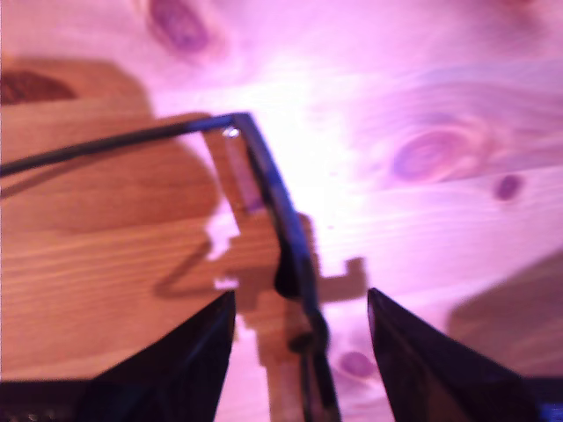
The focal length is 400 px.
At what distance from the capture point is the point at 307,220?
6.23 inches

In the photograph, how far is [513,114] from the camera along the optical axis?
0.169 meters

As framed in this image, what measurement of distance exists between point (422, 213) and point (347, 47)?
2.88 inches

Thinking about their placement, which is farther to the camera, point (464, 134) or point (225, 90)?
point (464, 134)

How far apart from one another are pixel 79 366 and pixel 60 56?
0.110 metres

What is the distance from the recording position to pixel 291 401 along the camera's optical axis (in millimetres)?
169

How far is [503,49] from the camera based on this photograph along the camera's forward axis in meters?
0.164

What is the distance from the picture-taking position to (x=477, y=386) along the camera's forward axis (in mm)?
70

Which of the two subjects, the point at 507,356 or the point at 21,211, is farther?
the point at 507,356

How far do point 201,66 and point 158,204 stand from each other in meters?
0.052

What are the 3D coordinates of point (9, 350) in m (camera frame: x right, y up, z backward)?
(-0.100, -0.048, -0.143)

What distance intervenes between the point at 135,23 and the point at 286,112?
0.195 feet

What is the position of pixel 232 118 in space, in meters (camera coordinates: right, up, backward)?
(-0.020, 0.036, -0.146)

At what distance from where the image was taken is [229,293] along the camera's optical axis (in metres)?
0.129

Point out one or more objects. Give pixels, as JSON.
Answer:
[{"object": "sunglasses", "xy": [283, 216]}]

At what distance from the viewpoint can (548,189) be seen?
0.179m

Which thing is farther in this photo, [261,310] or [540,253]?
[540,253]

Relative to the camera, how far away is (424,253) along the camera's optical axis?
0.561ft
